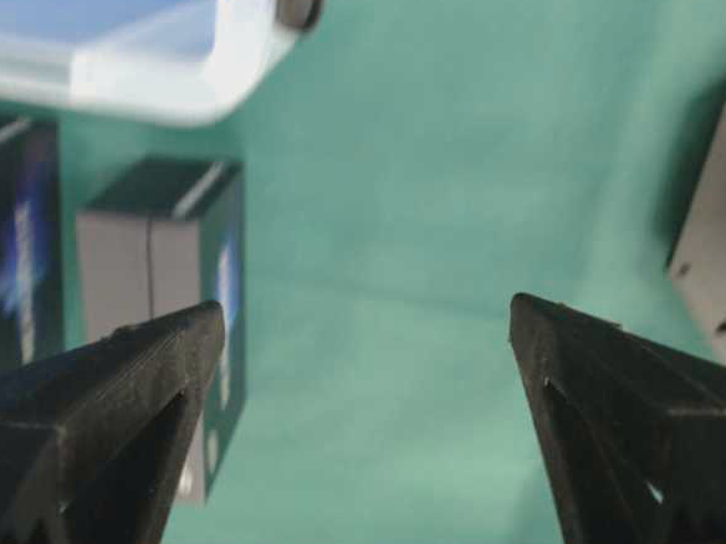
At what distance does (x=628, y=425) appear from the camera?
0.107 metres

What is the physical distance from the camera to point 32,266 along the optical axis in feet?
1.332

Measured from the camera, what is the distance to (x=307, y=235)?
42.9cm

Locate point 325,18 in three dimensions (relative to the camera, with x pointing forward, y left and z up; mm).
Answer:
(385, 18, 120)

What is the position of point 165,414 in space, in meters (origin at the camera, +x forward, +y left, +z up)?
(0.131, 0.032, -0.023)

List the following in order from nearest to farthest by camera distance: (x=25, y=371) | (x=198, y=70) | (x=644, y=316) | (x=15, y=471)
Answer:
(x=15, y=471), (x=25, y=371), (x=198, y=70), (x=644, y=316)

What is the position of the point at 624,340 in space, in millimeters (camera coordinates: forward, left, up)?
(126, -41, -11)

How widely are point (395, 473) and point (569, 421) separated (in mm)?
364

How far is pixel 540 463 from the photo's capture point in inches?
18.55

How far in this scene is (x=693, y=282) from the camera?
396 mm

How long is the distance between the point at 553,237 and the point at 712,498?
13.45 inches

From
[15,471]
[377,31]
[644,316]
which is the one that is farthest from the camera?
[644,316]

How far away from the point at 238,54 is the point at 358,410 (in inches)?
10.97

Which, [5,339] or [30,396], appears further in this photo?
[5,339]

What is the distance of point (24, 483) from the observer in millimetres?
80

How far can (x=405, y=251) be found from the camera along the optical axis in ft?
1.402

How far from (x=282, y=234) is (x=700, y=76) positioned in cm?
21.9

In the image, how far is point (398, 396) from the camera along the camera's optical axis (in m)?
0.462

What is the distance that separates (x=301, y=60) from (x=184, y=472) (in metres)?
0.206

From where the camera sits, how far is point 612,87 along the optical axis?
1.267 feet

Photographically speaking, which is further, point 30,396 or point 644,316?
point 644,316

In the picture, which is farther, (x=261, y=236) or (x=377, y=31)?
(x=261, y=236)

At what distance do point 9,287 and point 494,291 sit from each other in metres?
0.242
